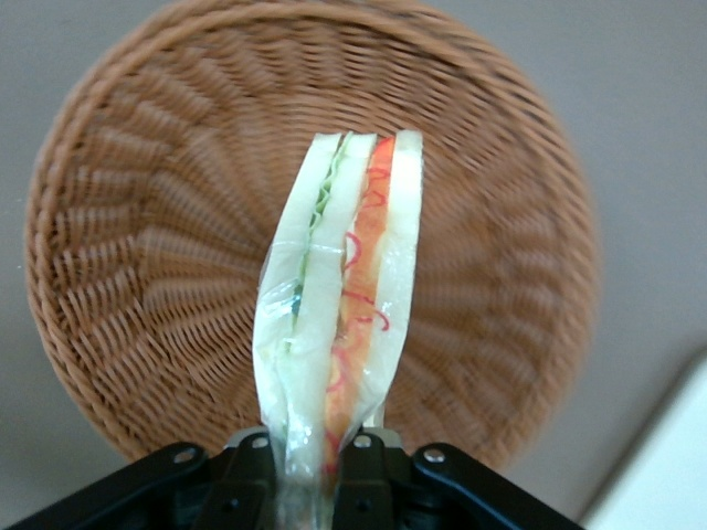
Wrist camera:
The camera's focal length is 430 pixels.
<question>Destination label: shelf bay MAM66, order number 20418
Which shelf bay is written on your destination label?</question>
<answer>The shelf bay on the label is MAM66.</answer>
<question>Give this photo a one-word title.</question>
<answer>Sandwich</answer>
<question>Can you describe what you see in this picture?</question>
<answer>A sandwich in clear wrapping is at a black gripper, with a round woven basket behind it on a grey surface.</answer>
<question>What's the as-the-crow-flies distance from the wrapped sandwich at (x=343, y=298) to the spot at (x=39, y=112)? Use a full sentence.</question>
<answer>Going straight from the wrapped sandwich at (x=343, y=298) to the spot at (x=39, y=112) covers 242 millimeters.</answer>
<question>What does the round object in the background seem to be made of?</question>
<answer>Woven wicker or rattan</answer>
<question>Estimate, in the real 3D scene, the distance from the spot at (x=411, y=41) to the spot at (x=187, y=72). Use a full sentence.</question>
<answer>The distance of the spot at (x=411, y=41) from the spot at (x=187, y=72) is about 109 millimeters.</answer>
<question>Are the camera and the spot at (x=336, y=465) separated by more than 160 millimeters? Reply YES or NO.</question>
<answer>NO</answer>
